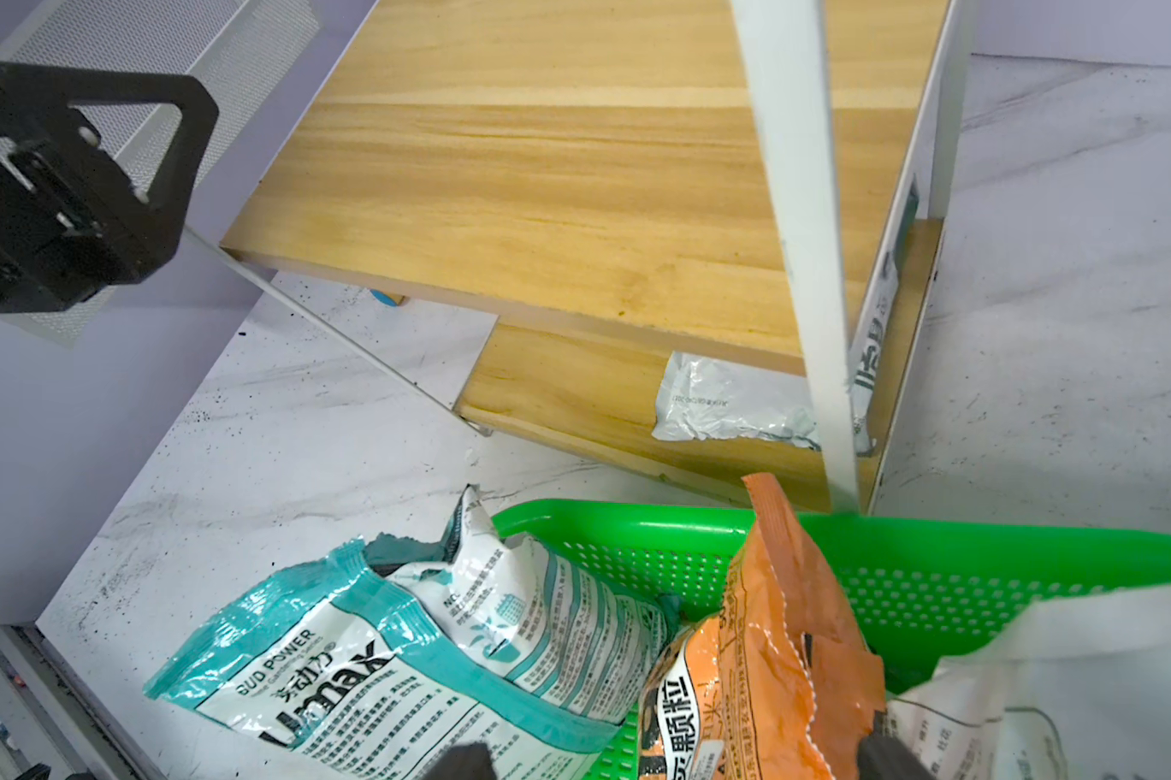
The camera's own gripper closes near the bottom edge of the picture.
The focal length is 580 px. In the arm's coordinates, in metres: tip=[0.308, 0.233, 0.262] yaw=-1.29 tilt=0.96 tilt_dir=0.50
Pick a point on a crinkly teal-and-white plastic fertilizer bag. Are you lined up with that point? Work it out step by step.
Crinkly teal-and-white plastic fertilizer bag: pixel (393, 652)
Where the gripper would land if it went straight down: (756, 765)
Gap right in the picture: about -0.121 m
Gap up in the picture: about 0.031 m
Picture right, in the arm's axes = (cos(yaw), sin(yaw)) = (cos(-1.29), sin(-1.29)) = (0.277, -0.961)
Picture up, in the arm's axes = (-sin(yaw), cos(yaw)) = (0.961, 0.277)
Move = gap right * picture right + gap up * picture up = -0.121 * (0.277, -0.961) + 0.031 * (0.961, 0.277) = (-0.004, 0.125) m
Target = tip + move = (0.308, 0.233) + (-0.004, 0.125) = (0.304, 0.358) m
Distance to move = sqrt((-0.004)^2 + 0.125^2) = 0.125 m
Lined up (within 0.02 m)? 0.125 >= 0.02, so no
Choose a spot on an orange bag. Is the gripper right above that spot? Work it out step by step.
Orange bag: pixel (764, 699)
Where the gripper would land if it went straight down: (756, 765)
Gap right in the picture: about 0.004 m
Gap up in the picture: about 0.017 m
Picture right, in the arm's axes = (cos(yaw), sin(yaw)) = (cos(-1.29), sin(-1.29)) = (0.277, -0.961)
Picture up, in the arm's axes = (-sin(yaw), cos(yaw)) = (0.961, 0.277)
Move = gap right * picture right + gap up * picture up = 0.004 * (0.277, -0.961) + 0.017 * (0.961, 0.277) = (0.017, 0.001) m
Target = tip + move = (0.308, 0.233) + (0.017, 0.001) = (0.325, 0.234) m
Distance to move = sqrt(0.017^2 + 0.001^2) = 0.017 m
Lined up (within 0.02 m)? 0.017 < 0.02, so yes
